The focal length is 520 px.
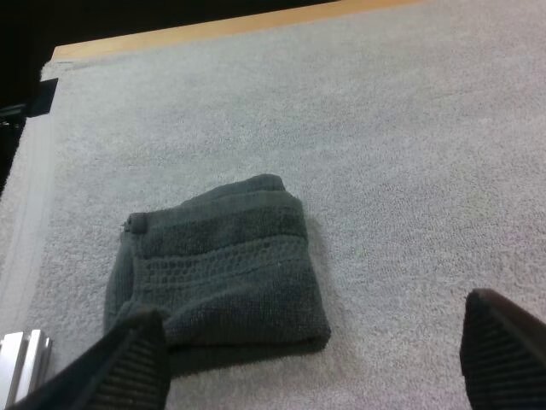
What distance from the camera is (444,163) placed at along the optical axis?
0.455 meters

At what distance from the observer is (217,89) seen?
1.831ft

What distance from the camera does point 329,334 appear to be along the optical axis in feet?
1.115

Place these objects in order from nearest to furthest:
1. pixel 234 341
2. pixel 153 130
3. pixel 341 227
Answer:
pixel 234 341, pixel 341 227, pixel 153 130

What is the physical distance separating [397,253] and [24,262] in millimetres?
300

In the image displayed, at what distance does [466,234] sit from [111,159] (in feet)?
1.080

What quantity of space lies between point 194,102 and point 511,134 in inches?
12.25

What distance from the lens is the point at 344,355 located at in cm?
34.7

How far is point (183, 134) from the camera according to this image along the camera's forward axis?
51.5 cm

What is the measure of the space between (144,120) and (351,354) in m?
0.326

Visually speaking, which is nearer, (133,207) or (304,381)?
(304,381)

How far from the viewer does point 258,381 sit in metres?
0.340

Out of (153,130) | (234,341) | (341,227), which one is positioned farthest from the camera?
(153,130)

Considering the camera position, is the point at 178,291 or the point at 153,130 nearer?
the point at 178,291

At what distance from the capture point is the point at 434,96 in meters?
0.518

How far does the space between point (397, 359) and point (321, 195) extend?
15.7cm

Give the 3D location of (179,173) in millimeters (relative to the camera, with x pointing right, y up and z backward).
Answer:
(-96, 37, -479)

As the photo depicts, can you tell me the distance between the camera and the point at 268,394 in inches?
13.15

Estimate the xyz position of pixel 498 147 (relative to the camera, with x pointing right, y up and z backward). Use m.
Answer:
(0.190, 0.059, -0.462)

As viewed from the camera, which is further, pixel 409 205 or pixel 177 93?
pixel 177 93

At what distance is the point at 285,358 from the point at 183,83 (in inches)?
13.62

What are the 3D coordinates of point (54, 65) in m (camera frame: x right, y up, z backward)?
(-0.275, 0.178, -0.627)

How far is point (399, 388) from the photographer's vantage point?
1.079 ft
